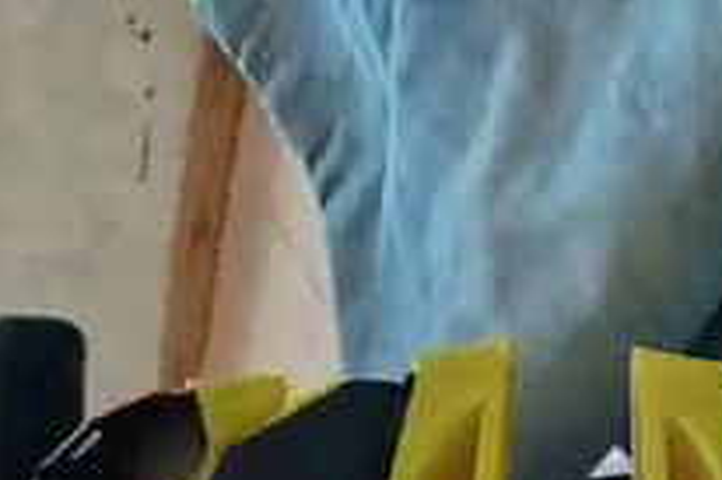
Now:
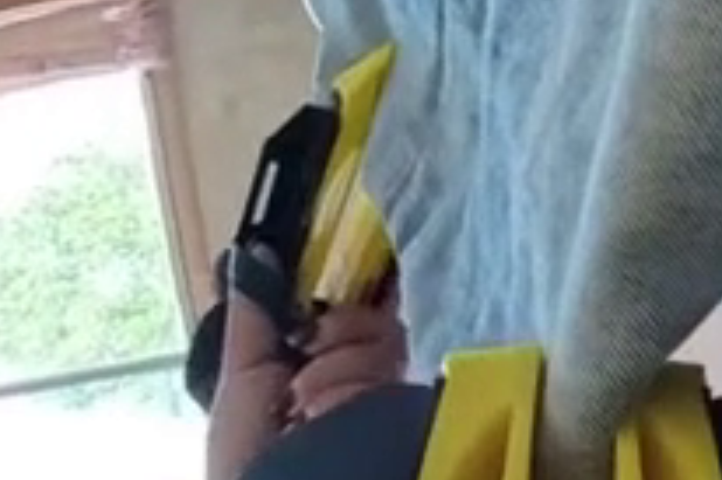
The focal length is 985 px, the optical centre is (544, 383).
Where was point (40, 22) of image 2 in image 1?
out of view
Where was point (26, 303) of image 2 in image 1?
out of view
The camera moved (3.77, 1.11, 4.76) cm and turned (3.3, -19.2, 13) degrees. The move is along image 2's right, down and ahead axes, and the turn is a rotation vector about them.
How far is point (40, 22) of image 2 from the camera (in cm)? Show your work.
Same point in image 1: out of view, so can't triangulate
Estimated depth ≈ 265.8 cm
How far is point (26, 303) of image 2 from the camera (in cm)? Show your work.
Same point in image 1: out of view, so can't triangulate
Estimated depth ≈ 331.4 cm
